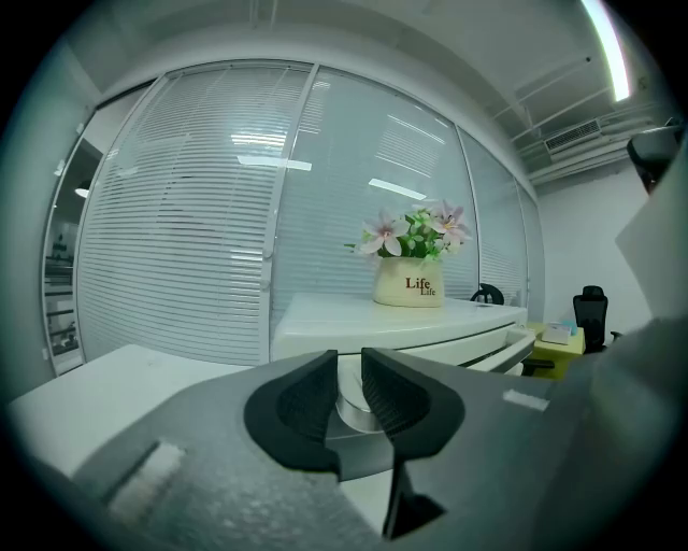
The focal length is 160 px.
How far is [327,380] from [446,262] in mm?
799

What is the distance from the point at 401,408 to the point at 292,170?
2.183ft

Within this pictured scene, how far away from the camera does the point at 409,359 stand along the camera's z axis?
0.279ft

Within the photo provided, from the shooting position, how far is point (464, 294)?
2.436ft

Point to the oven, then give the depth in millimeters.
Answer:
(366, 323), 144 millimeters

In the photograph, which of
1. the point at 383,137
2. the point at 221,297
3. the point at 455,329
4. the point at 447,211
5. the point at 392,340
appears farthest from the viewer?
the point at 383,137

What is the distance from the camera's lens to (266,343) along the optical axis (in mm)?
472

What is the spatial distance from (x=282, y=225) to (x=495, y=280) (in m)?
1.28

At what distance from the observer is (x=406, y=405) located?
0.06 m

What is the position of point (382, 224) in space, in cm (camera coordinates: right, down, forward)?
(5.3, -7.0, 22.6)

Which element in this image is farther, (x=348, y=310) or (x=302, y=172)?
(x=302, y=172)

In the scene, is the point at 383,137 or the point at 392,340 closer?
the point at 392,340

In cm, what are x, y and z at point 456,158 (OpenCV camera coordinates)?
(72.1, -74.1, 80.3)

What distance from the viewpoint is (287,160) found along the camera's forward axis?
0.51 meters

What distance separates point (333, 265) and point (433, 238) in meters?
0.38

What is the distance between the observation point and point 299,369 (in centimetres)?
7.8

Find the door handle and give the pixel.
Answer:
(360, 409)

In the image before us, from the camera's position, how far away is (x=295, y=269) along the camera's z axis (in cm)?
51.0

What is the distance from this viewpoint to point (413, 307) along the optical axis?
234 mm
